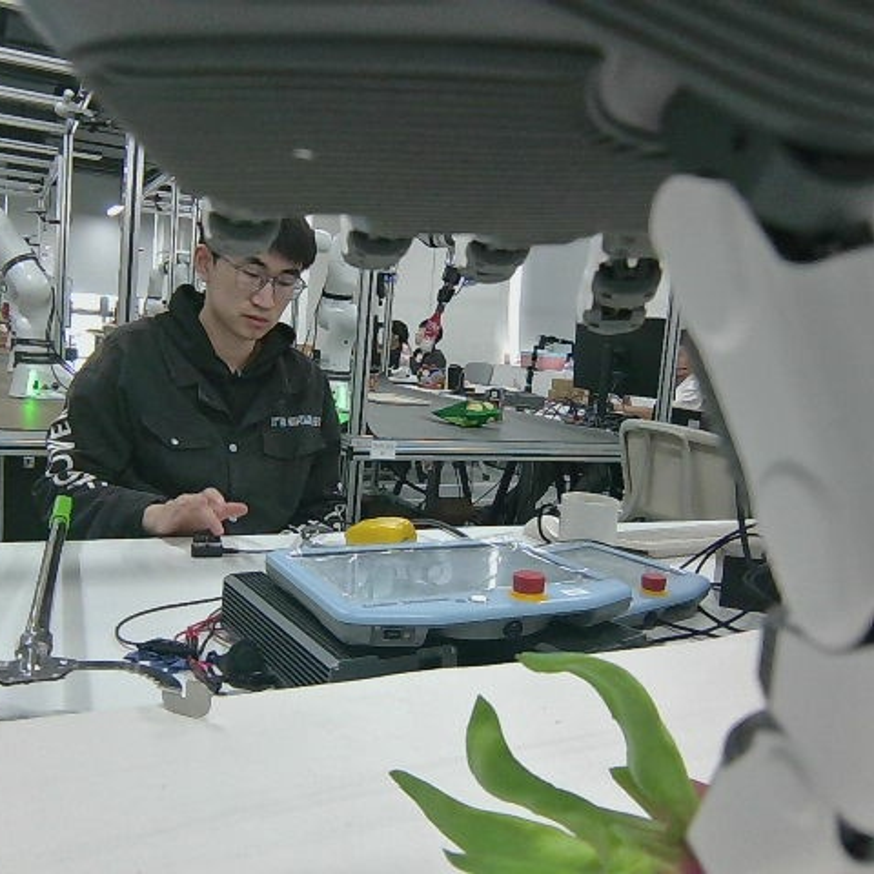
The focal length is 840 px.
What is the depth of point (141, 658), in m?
0.778
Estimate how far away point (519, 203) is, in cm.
10.6
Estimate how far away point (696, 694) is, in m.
0.603
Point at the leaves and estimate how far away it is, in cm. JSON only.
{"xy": [556, 800], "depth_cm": 24.6}
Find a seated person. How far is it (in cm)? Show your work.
Location: (210, 419)
Edges: (64, 403), (320, 370)
Apparent size = √((320 − 64)² + (403 − 370)²) = 258 px
Real size ≈ 46.4 cm
Distance from the camera = focal length × real size ÷ apparent size = 840 × 46.4 ÷ 258 = 151.1 cm
